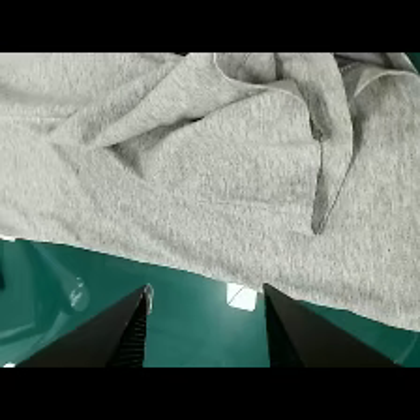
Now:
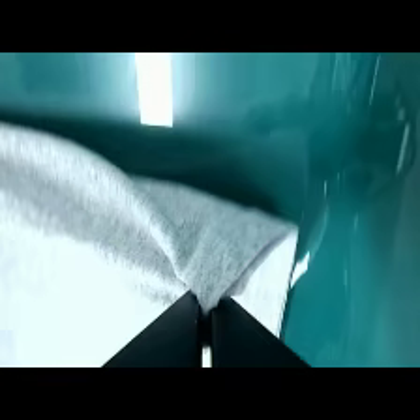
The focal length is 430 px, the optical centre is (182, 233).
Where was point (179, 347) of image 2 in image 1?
on the gripper
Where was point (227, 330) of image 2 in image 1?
on the gripper
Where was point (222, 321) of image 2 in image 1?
on the gripper
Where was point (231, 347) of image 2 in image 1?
on the gripper
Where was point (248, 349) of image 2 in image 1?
on the gripper
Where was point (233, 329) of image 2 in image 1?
on the gripper
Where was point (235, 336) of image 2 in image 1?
on the gripper
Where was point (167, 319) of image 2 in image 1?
on the gripper
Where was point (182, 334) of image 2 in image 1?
on the gripper
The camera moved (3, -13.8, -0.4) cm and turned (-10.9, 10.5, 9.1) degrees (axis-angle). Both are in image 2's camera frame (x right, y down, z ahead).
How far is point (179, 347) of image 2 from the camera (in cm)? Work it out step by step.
In image 1: it moves with the camera, so can't triangulate
Depth: about 11.2 cm
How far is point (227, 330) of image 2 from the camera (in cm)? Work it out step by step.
In image 1: it moves with the camera, so can't triangulate
Depth: about 12.6 cm
